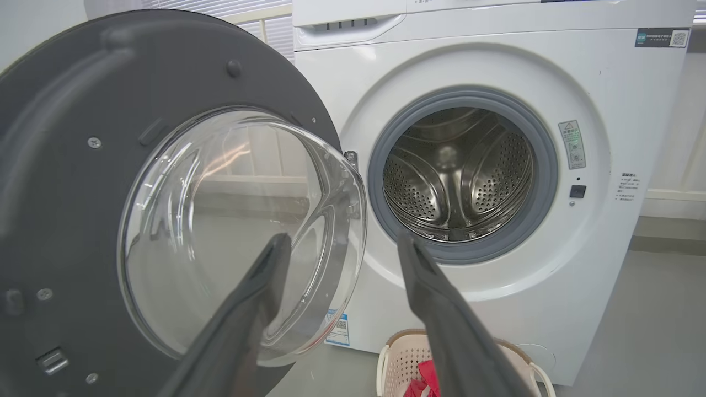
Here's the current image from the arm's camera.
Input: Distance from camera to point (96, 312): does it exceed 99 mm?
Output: Yep.
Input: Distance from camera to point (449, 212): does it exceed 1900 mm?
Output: Nope.
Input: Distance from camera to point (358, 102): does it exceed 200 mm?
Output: Yep.
